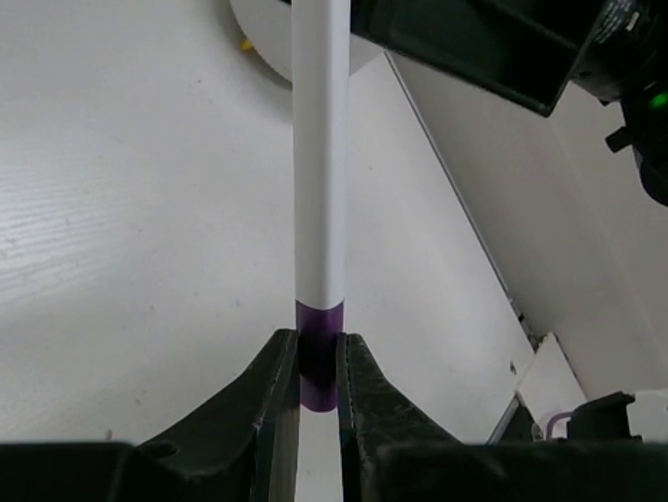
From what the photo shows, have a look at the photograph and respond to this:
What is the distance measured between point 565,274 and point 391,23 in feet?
2.282

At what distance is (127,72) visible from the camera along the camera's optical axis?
0.397 meters

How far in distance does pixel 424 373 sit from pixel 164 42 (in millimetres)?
359

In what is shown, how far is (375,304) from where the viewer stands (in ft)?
1.677

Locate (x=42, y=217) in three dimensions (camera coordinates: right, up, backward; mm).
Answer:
(-158, 18, -307)

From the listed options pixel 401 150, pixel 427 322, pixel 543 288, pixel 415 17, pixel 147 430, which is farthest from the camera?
pixel 543 288

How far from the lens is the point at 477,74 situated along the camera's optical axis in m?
0.189

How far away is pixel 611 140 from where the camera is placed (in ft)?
0.915

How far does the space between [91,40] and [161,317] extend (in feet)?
0.639

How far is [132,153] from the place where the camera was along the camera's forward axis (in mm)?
372

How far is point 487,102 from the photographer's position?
0.775 metres

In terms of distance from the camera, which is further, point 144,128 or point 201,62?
point 201,62

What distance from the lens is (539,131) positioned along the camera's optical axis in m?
0.750

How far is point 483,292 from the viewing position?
695mm

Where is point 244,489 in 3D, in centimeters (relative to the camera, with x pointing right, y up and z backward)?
(-0.9, -2.3, -5.3)

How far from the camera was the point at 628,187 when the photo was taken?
71.3 centimetres

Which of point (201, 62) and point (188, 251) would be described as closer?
point (188, 251)

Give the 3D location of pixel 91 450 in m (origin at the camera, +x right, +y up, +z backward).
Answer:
(-0.015, -0.012, -0.034)

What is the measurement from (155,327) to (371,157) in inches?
13.81

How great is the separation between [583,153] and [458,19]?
62.3 cm

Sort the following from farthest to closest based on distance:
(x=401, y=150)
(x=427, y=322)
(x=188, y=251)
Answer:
(x=401, y=150) → (x=427, y=322) → (x=188, y=251)

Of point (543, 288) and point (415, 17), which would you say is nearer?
point (415, 17)

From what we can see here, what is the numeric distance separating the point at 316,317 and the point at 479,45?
108 mm
